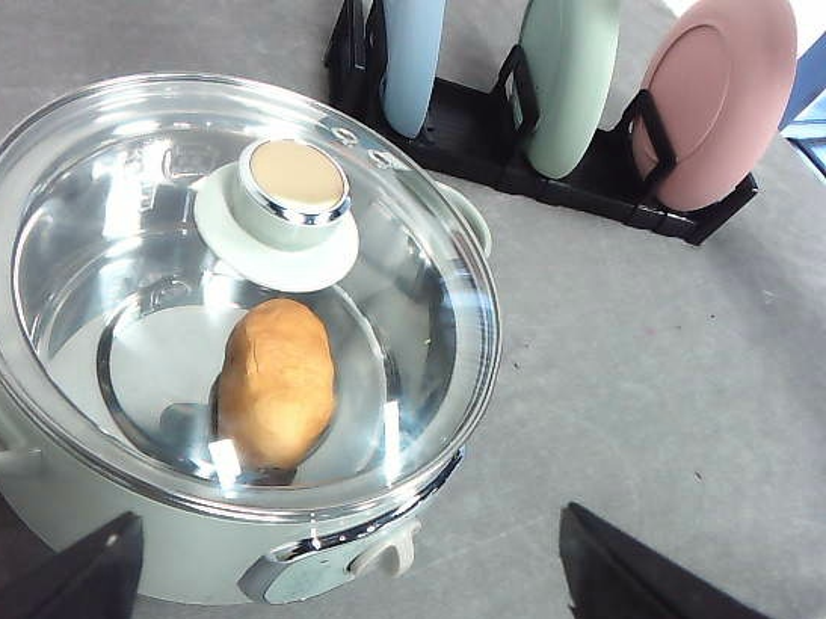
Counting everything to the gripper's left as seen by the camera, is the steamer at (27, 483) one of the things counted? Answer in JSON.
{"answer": "yes"}
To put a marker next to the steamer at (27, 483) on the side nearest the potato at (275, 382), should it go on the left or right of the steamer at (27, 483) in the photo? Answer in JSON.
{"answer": "right"}
